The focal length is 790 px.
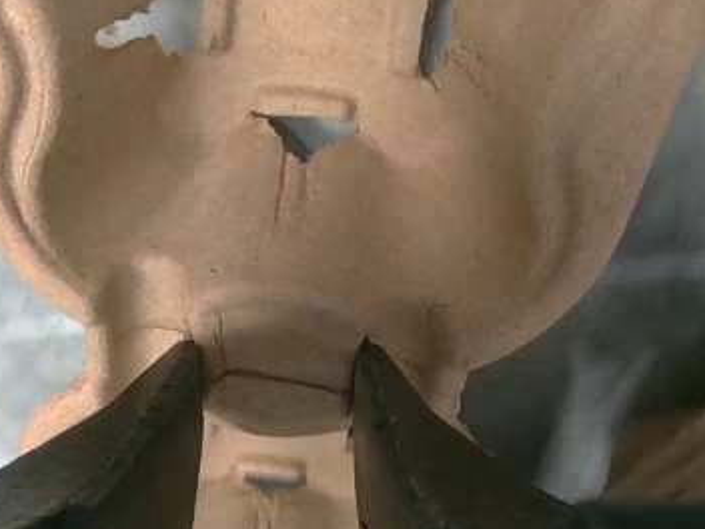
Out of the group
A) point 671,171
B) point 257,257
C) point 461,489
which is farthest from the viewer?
point 671,171

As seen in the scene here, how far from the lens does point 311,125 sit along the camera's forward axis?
16.0 cm

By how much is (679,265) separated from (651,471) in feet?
0.16

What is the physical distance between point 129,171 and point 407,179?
0.05 meters

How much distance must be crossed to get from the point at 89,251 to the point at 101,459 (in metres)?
0.06

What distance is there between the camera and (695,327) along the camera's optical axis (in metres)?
0.19

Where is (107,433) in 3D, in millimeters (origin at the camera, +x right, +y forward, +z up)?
(-30, 93, -20)

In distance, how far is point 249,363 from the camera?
13.5 centimetres

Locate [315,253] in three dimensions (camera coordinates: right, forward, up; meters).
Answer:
(-0.007, 0.143, 0.002)

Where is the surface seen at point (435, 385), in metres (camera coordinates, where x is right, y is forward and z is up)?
(0.014, 0.140, -0.021)

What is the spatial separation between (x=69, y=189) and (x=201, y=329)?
33mm

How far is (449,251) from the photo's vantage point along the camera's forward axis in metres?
0.14

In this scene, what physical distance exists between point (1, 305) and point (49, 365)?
0.89 inches

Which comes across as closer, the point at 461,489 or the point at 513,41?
the point at 461,489

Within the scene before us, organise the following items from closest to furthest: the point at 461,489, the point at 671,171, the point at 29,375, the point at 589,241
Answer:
1. the point at 461,489
2. the point at 589,241
3. the point at 671,171
4. the point at 29,375

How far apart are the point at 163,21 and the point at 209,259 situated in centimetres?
5.2

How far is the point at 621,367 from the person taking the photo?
19.9cm

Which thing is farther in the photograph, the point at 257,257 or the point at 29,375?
the point at 29,375

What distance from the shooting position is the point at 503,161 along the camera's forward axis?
12.8 cm

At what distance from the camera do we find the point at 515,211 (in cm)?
12.6

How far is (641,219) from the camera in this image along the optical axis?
17.3 cm

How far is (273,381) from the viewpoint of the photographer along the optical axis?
0.13 m

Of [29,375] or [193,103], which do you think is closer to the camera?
[193,103]
